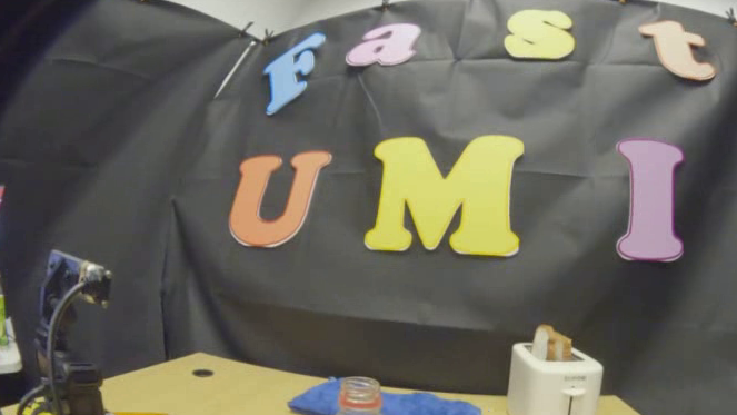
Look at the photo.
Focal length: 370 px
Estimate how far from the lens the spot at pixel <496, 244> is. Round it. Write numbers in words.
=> Seventy-one centimetres.
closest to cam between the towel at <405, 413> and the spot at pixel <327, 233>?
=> The towel at <405, 413>.
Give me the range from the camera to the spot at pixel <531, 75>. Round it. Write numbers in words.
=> Eighty-five centimetres.
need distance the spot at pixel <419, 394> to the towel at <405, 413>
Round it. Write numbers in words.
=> Nine centimetres.
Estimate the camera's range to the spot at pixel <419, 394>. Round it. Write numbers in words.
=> Sixty-one centimetres.
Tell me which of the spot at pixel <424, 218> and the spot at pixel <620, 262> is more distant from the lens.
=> The spot at pixel <424, 218>.
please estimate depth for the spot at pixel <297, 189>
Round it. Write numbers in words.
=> One hundred two centimetres.
